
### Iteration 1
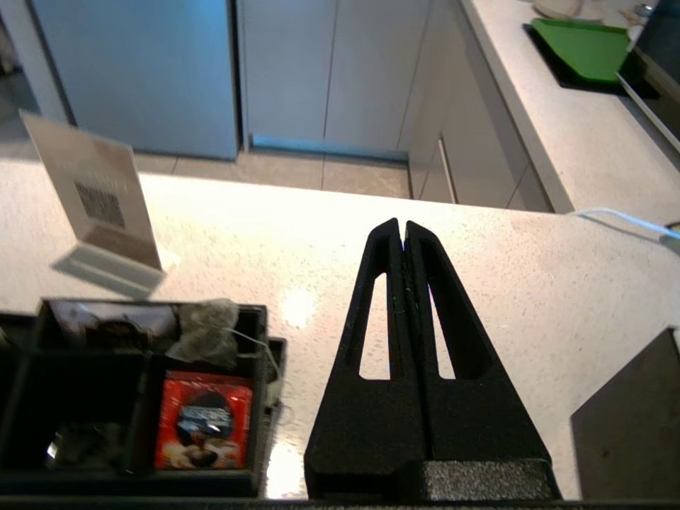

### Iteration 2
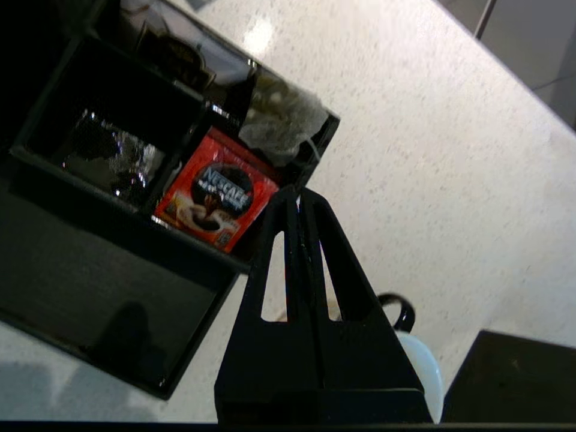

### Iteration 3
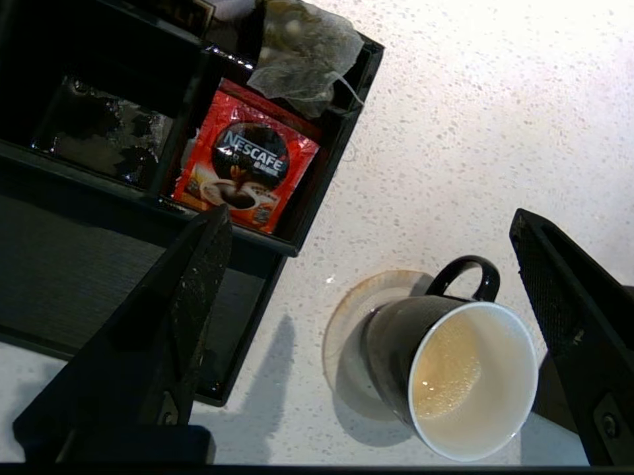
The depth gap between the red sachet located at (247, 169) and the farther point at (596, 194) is 151 mm.
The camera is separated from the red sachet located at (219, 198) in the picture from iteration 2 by 281 mm.
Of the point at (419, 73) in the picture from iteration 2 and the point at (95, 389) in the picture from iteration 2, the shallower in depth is the point at (95, 389) in the picture from iteration 2.
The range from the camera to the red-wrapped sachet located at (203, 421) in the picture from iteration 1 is 339 mm.
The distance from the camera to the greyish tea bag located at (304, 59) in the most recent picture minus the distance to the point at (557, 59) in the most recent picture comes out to -183 mm.
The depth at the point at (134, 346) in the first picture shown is 360 mm.
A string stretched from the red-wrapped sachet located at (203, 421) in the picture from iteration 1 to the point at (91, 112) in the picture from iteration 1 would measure 1875 mm.
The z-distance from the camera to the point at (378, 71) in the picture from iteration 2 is 411 mm.
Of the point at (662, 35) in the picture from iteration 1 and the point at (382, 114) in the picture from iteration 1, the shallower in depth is the point at (662, 35) in the picture from iteration 1.
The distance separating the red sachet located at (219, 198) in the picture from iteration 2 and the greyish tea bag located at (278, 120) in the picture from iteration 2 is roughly 74 mm.
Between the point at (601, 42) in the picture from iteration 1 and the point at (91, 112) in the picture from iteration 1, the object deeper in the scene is the point at (91, 112) in the picture from iteration 1.
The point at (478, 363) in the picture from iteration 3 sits 276 mm from the camera.
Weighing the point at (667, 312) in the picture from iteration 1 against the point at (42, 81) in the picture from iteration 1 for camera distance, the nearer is the point at (667, 312) in the picture from iteration 1.
